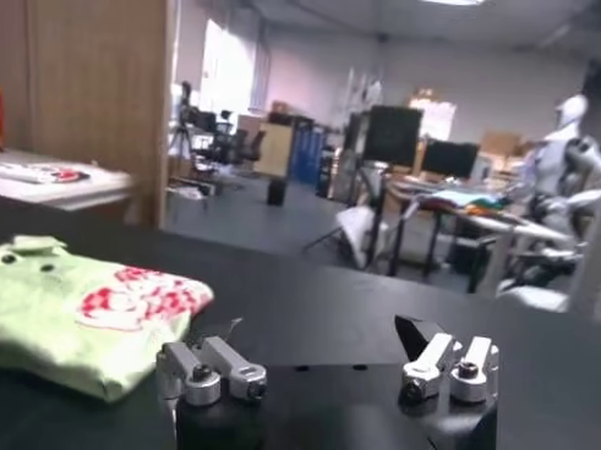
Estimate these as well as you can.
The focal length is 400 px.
How far back from the lens is the surface at (372, 184)? Reply in plain English.
Looking through the camera, the surface at (372, 184) is about 3.99 m away.
ok so the surface at (34, 391) and the surface at (77, 118), which one is further away from the camera in this shot
Reply in plain English.
Comparing the surface at (34, 391) with the surface at (77, 118), the object at greater depth is the surface at (77, 118).
Judging by depth only, is the surface at (135, 104) nearer to the viewer than the surface at (485, 199)?
Yes.
Say how far the surface at (485, 199) is from the surface at (135, 104). Reply in plain English.
The surface at (485, 199) and the surface at (135, 104) are 1.55 m apart.
